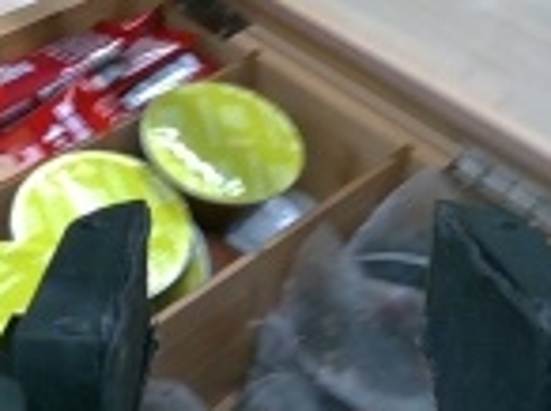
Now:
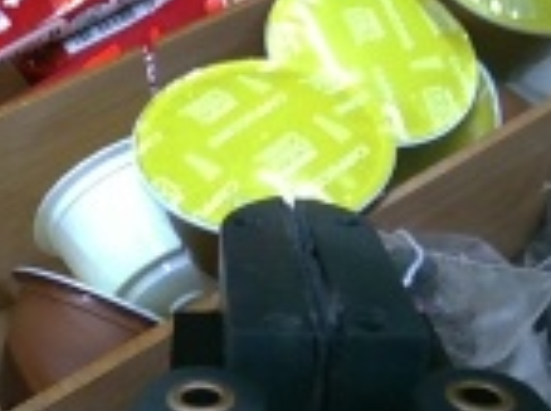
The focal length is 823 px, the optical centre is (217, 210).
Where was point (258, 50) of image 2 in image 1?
[3, 232]
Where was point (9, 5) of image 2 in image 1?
out of view
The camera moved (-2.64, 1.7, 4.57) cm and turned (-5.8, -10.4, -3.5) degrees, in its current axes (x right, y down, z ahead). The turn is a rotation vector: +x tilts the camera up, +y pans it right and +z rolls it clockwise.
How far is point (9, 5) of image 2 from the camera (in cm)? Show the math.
In image 1: out of view, so can't triangulate
Depth by eye ≈ 20.2 cm
